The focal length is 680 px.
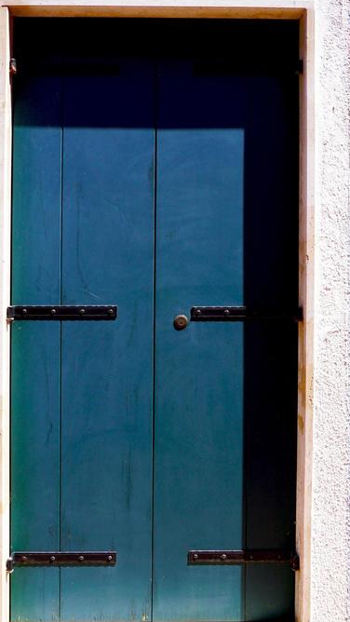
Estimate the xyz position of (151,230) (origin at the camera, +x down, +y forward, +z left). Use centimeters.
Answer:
(-30, 252, 9)

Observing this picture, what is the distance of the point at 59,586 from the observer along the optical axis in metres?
2.49

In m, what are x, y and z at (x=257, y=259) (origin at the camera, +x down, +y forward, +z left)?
(-0.19, 2.55, -0.31)

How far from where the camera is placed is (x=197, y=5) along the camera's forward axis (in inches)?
94.5

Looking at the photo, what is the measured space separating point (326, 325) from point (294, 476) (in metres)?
0.58

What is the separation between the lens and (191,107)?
8.32 feet

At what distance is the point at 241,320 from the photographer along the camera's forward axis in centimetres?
253

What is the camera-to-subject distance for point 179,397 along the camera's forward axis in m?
2.53

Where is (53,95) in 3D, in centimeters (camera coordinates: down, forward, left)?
(-80, 251, 45)

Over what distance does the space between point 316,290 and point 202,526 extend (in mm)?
965

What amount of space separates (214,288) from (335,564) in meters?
1.08

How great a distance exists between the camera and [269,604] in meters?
2.54

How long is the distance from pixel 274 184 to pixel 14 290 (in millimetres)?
1045

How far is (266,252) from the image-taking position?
2555mm

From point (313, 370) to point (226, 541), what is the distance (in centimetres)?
72

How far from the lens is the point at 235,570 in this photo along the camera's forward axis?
253 centimetres

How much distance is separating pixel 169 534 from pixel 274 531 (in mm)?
390

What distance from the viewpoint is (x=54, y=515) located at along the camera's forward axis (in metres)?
2.49
